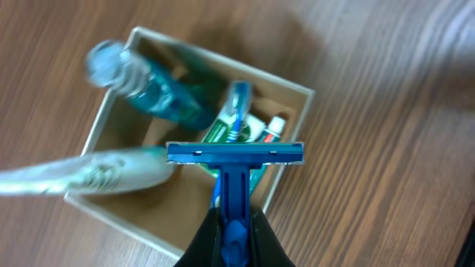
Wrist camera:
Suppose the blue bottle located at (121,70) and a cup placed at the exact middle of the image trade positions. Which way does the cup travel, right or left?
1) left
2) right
1
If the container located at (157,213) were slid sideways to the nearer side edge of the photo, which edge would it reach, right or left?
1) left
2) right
1
